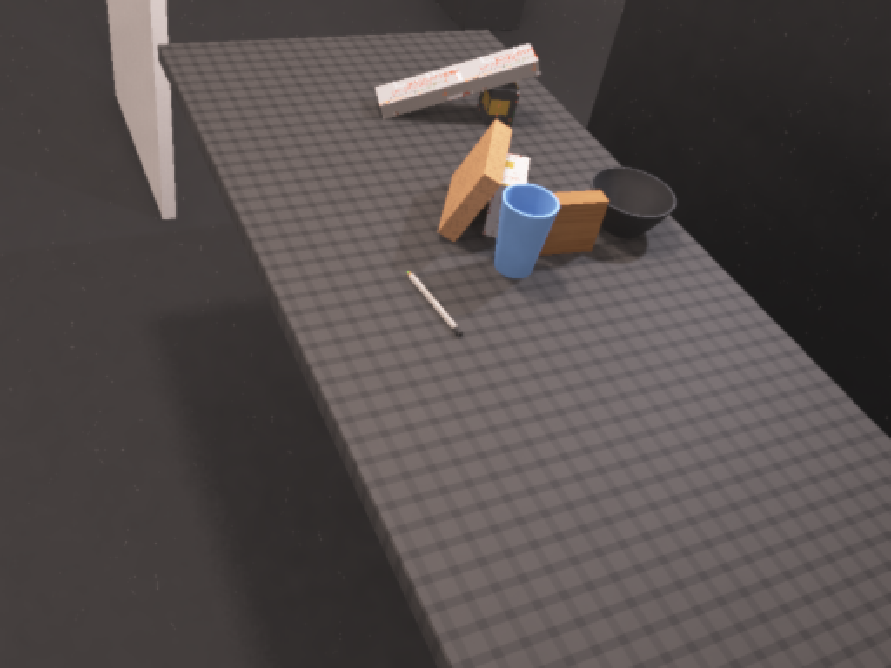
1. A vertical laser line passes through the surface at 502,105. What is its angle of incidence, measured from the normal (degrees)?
90°
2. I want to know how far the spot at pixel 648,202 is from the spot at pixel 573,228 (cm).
16.2 centimetres
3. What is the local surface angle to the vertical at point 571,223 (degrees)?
0°
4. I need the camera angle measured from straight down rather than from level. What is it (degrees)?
48°
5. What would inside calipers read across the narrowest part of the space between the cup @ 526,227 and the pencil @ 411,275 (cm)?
10.7 centimetres
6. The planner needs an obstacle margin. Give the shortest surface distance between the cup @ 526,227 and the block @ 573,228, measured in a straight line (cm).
1.0 centimetres
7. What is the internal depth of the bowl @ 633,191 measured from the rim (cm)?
5.0 centimetres
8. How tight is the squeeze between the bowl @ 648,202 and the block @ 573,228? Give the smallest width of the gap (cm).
1.4 centimetres
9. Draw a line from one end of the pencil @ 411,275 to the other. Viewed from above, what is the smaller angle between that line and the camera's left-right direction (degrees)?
57°
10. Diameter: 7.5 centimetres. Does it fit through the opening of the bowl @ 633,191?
yes
